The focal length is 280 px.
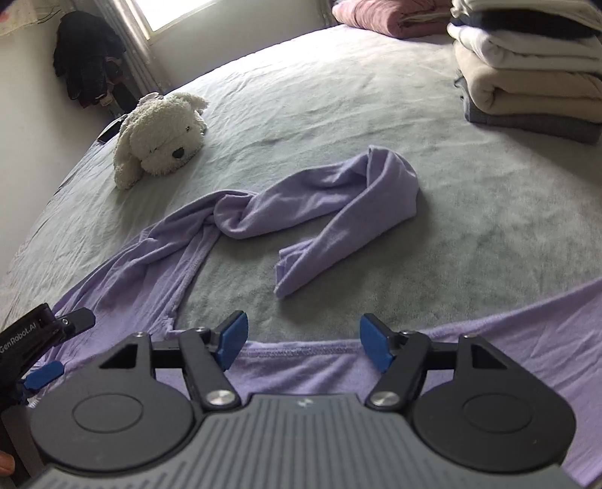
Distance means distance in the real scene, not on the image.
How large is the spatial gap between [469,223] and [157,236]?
0.299 m

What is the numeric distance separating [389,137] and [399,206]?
13.1cm

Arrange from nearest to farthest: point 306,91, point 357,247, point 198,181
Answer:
point 357,247 < point 198,181 < point 306,91

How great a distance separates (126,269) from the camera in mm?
252

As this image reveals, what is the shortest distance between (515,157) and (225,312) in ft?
0.973

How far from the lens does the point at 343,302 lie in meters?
0.177

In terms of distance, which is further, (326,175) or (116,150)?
(116,150)

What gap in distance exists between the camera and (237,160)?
0.348 m

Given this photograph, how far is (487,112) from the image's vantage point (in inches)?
9.39

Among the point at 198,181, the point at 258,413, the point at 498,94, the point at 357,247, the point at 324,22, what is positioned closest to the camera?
the point at 258,413

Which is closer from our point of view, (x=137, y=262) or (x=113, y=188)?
(x=137, y=262)

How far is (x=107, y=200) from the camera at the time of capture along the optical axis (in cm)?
45.3

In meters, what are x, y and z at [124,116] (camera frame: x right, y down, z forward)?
(-1.024, -0.770, 1.238)

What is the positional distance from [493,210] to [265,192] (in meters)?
0.189

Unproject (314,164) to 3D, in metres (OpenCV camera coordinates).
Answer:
(0.012, -0.090, 0.286)

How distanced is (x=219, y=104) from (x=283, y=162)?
1.357 ft

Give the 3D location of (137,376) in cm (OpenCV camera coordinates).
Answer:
(-4.2, 3.2, 5.7)

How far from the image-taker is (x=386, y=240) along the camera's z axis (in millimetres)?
193

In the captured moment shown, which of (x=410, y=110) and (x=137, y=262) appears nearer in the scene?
(x=137, y=262)

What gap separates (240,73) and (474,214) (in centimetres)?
89.9

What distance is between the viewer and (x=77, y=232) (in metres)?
0.424

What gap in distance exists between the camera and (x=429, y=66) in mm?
395

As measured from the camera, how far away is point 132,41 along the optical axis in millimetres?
1498
